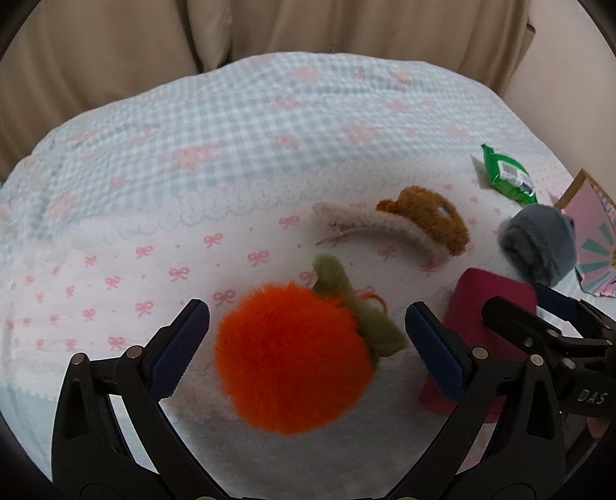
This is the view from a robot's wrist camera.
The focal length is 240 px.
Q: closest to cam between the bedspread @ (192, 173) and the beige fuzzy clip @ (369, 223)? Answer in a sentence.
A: Between the bedspread @ (192, 173) and the beige fuzzy clip @ (369, 223), the one that comes first in depth is the beige fuzzy clip.
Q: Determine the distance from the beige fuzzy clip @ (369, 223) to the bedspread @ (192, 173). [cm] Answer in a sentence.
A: The segment joining the beige fuzzy clip @ (369, 223) and the bedspread @ (192, 173) has a length of 16.1 centimeters.
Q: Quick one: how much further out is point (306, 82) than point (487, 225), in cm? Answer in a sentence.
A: Relative to the camera, point (306, 82) is deeper than point (487, 225) by 11.0 centimeters.
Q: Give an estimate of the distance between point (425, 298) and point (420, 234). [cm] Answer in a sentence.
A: The real-world distance between point (425, 298) and point (420, 234) is approximately 4.6 centimeters.
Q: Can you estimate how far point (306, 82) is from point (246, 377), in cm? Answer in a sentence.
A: A string stretched from point (246, 377) to point (306, 82) would measure 36.4 centimeters.
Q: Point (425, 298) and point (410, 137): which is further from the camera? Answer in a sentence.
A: Out of point (425, 298) and point (410, 137), the one further from the camera is point (410, 137).
